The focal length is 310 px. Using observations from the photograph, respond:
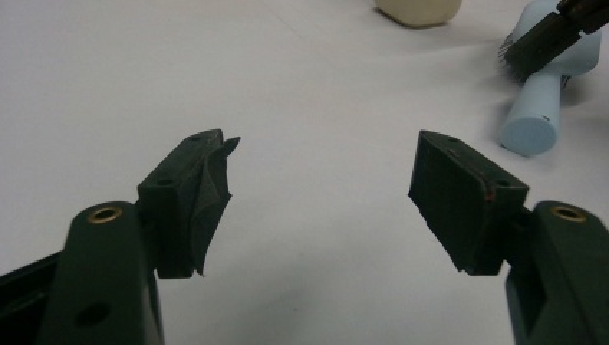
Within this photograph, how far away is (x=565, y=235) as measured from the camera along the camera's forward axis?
0.063 m

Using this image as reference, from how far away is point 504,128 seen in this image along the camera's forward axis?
0.680 feet

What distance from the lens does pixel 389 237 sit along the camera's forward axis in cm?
15.5

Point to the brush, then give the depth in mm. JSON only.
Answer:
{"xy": [550, 92], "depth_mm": 218}

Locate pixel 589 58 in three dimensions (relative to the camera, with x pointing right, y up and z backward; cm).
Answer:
(23.8, 9.6, -25.9)

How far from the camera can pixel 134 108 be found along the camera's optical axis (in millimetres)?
206

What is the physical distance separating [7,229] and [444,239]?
7.07 inches

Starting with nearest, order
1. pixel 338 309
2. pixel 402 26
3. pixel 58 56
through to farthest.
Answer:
1. pixel 338 309
2. pixel 58 56
3. pixel 402 26

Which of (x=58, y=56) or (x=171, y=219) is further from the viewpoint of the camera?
(x=58, y=56)

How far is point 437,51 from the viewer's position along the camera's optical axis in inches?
12.50

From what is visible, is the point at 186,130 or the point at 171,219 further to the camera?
the point at 186,130

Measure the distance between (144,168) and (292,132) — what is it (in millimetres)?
90

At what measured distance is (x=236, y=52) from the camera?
0.274 metres

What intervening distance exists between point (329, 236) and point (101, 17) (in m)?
0.309

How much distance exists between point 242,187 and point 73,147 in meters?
0.100

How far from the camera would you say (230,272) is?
0.442 ft

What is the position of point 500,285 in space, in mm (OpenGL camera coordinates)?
(90, -52, -143)

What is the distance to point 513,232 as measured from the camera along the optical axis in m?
0.074
